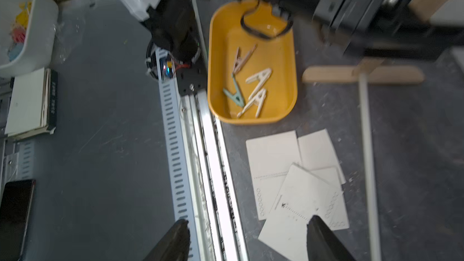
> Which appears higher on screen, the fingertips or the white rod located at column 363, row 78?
the white rod located at column 363, row 78
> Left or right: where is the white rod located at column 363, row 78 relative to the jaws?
right
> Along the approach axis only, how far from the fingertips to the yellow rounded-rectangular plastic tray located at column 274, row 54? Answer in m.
0.382 m
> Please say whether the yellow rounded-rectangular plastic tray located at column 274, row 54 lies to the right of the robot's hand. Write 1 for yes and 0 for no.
1
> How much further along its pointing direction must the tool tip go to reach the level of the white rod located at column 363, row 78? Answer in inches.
12.0 in
